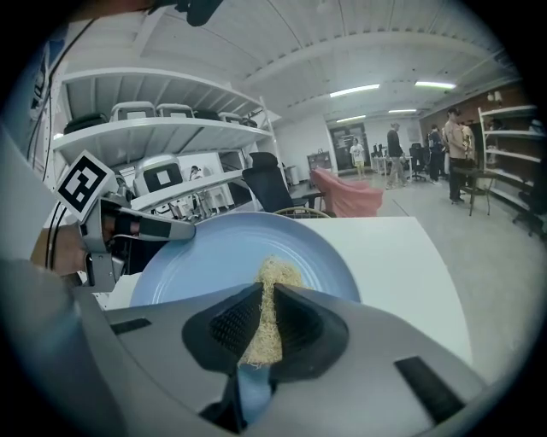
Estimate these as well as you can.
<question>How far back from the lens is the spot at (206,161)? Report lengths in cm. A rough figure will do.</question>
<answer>Estimated at 359 cm.</answer>
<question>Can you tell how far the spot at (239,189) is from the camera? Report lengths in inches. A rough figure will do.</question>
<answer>That's 169 in.</answer>
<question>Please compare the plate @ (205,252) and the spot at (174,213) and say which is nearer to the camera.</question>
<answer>Pretty sure it's the plate @ (205,252).</answer>
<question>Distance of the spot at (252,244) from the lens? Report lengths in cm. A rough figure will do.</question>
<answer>About 19 cm.</answer>
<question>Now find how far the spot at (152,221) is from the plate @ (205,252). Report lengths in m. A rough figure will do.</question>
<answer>Just about 0.09 m.</answer>
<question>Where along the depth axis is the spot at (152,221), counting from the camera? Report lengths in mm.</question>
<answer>Depth: 124 mm.</answer>
